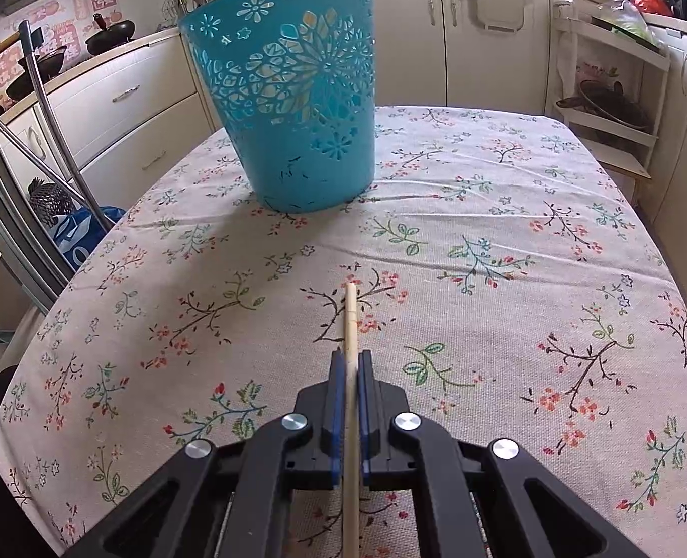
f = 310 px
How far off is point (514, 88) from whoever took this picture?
81.5 centimeters
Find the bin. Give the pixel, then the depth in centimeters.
(297, 116), 16.5 centimeters
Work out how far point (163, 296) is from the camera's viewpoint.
18.3 centimeters
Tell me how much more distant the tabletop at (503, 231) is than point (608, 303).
5.2 centimeters
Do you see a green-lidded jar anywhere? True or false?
false
